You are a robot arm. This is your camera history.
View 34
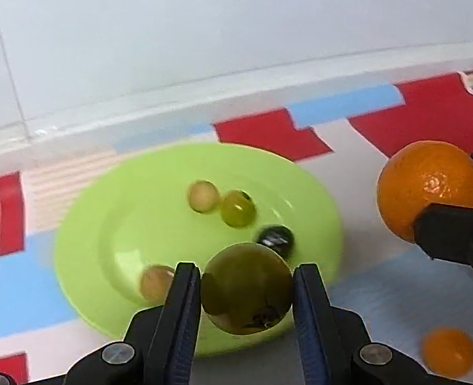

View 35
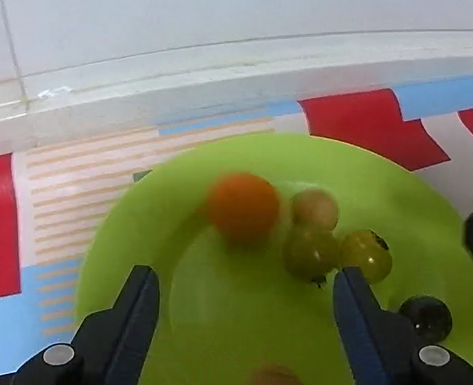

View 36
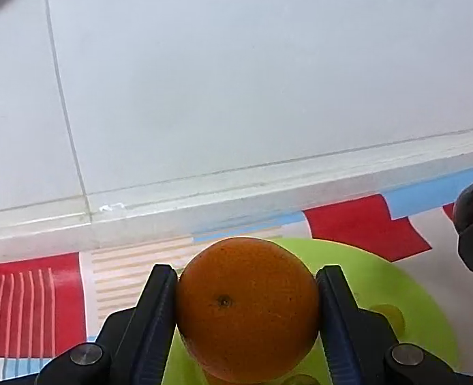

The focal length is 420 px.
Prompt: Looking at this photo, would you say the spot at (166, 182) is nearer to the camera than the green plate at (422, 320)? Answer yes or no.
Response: no

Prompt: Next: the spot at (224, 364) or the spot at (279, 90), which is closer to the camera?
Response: the spot at (224, 364)

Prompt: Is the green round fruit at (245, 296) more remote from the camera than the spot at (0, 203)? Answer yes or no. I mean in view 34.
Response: no

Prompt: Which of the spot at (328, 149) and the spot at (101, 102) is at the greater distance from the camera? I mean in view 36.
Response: the spot at (328, 149)

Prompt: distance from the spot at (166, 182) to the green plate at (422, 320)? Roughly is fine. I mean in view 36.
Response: 23 cm

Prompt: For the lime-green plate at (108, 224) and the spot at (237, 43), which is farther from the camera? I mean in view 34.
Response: the spot at (237, 43)

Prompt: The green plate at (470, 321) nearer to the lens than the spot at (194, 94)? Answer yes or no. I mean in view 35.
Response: yes

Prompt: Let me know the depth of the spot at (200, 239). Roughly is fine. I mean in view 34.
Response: 32 cm

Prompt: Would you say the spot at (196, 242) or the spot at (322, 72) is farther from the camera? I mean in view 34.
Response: the spot at (322, 72)

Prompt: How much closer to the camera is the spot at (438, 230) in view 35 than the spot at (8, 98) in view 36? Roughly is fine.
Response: 5 cm

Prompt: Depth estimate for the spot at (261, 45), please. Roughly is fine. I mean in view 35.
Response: 28 cm

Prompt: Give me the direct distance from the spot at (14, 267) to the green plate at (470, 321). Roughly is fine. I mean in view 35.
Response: 25 cm

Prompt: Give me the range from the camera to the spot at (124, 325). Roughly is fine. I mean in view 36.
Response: 9 cm

